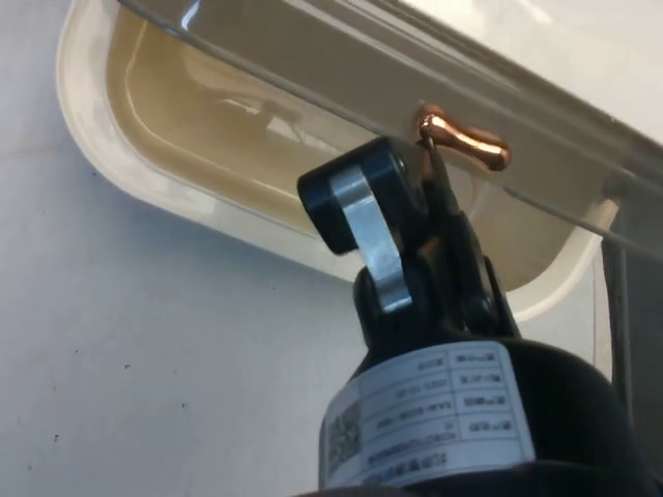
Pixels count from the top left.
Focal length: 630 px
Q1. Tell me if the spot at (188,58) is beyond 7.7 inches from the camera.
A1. yes

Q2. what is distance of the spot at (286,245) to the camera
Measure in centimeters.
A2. 37.5 centimeters

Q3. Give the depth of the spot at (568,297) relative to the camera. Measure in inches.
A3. 23.5 inches

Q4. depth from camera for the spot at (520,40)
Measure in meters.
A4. 0.247 meters

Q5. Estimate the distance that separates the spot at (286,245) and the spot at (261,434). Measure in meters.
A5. 0.241 meters

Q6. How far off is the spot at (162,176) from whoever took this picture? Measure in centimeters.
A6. 34.9 centimeters

